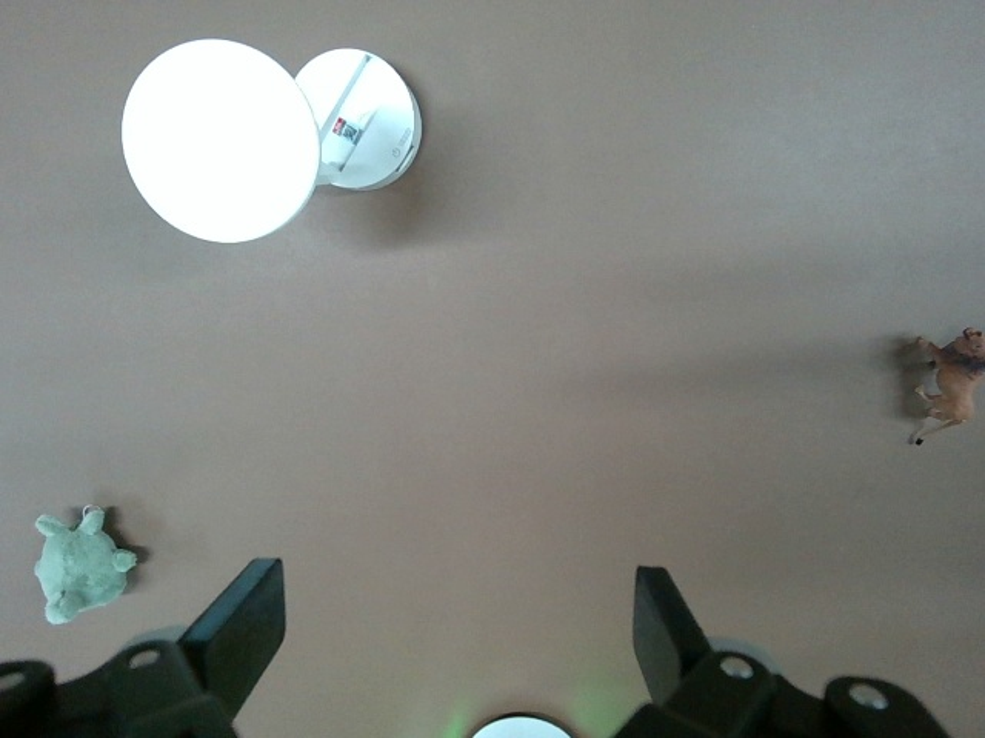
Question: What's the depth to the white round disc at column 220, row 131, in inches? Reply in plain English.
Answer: About 13.7 inches.

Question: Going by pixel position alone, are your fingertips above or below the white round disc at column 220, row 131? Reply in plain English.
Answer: The fingertips appear below the white round disc at column 220, row 131 in the image.

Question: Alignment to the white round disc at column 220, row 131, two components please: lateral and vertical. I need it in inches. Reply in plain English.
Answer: Move 6.0 inches left and 7.5 inches up.

